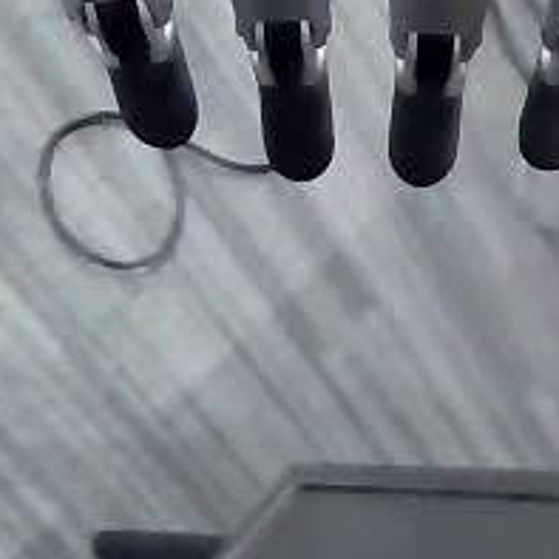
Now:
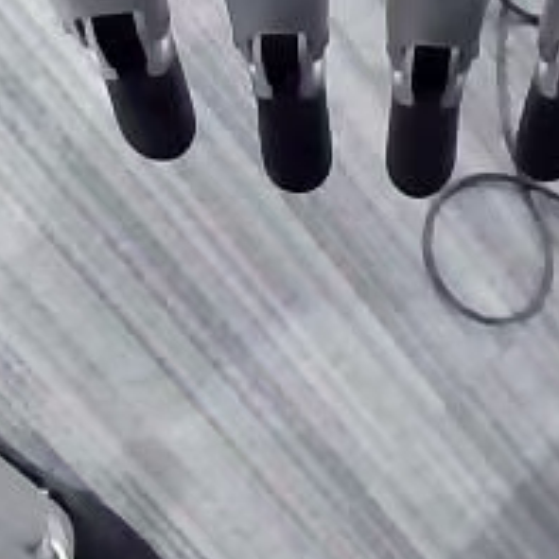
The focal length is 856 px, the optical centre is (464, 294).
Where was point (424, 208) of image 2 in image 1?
[39, 140]
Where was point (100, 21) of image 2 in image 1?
on the gripper
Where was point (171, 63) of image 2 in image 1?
on the gripper
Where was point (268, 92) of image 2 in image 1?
on the gripper
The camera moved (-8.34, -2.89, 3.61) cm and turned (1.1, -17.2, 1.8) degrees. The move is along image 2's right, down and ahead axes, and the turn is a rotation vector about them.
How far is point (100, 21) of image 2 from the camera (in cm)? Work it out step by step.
Match in image 1: it moves with the camera, so can't triangulate
Depth ≈ 12.6 cm
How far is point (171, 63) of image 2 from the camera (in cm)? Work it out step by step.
Match in image 1: it moves with the camera, so can't triangulate
Depth ≈ 15.2 cm
